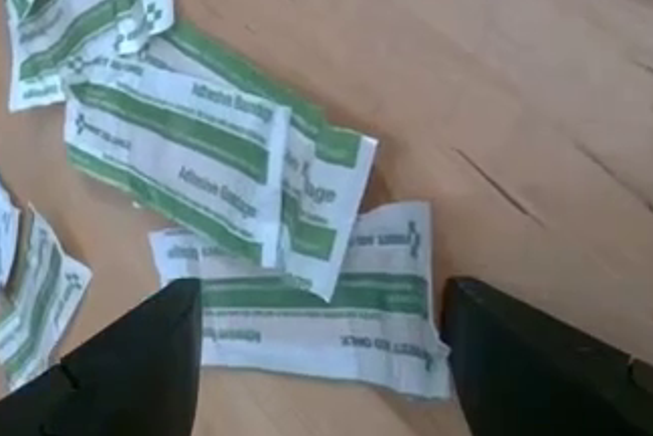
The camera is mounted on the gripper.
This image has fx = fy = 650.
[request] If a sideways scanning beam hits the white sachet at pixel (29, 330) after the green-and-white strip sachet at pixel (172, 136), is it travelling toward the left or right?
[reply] Left
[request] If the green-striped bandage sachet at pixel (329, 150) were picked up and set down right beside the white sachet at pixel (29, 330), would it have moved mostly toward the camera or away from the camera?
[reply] Away from the camera
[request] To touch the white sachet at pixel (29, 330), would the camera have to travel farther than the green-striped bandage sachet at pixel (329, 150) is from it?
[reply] Yes
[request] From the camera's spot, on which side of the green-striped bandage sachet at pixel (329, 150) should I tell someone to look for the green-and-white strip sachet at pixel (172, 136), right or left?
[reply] Left
